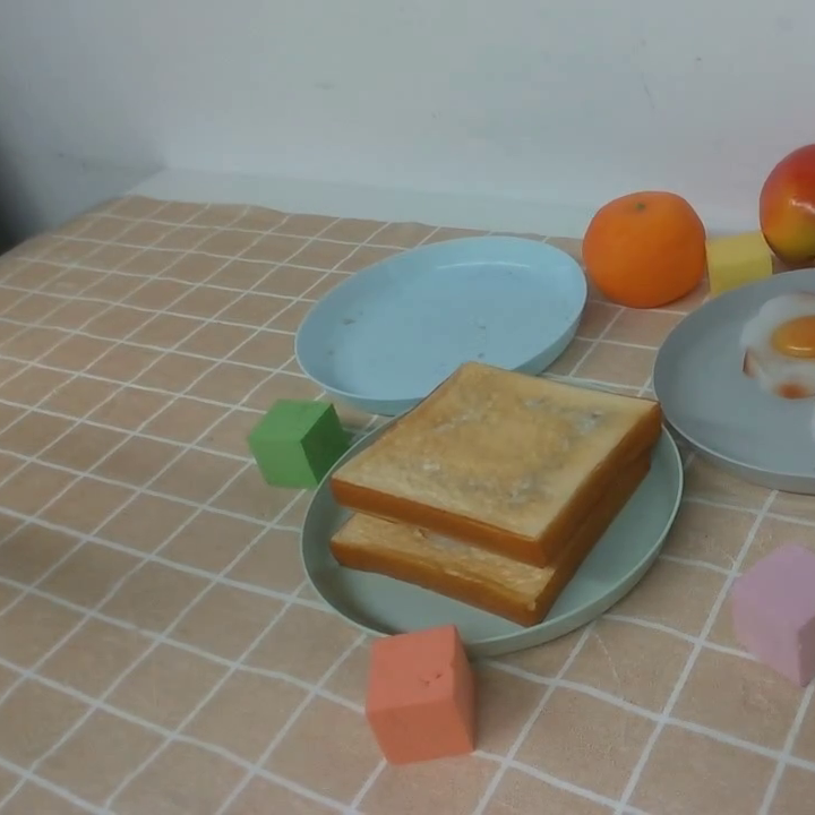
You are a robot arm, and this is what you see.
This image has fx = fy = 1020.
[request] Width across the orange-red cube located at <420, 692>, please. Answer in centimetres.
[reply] Somewhere near 4.4 cm.
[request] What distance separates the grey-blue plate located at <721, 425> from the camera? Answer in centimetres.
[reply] The camera is 54.0 cm from the grey-blue plate located at <721, 425>.
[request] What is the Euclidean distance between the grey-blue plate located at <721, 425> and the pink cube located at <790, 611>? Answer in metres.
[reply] Straight line: 0.163 m.
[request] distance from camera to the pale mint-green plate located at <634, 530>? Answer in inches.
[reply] Looks like 19.2 in.
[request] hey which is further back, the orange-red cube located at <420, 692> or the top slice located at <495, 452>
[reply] That would be the top slice.
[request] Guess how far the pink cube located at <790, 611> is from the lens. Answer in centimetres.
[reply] Close to 39.3 cm.
